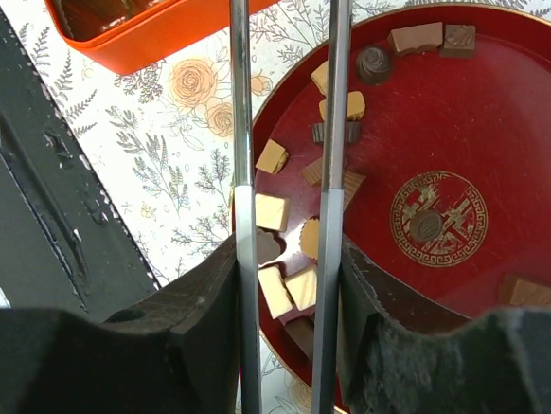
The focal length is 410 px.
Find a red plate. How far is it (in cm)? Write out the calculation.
Location: (517, 130)
Opposite edges: (515, 11), (515, 273)
Apparent size = 273 − 11 = 262 px
Actual size ≈ 18.3 cm
Distance = focal length × actual size ÷ apparent size = 410 × 18.3 ÷ 262 = 28.6 cm
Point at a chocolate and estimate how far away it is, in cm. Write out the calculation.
Location: (372, 65)
Opposite edges: (374, 46), (374, 84)
Apparent size = 84 − 46 = 38 px
Actual size ≈ 2.7 cm
Distance = focal length × actual size ÷ apparent size = 410 × 2.7 ÷ 38 = 29.1 cm
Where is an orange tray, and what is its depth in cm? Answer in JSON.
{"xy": [186, 18], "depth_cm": 29.7}
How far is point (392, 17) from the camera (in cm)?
28.8
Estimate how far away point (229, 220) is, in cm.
32.1
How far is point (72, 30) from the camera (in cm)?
28.9
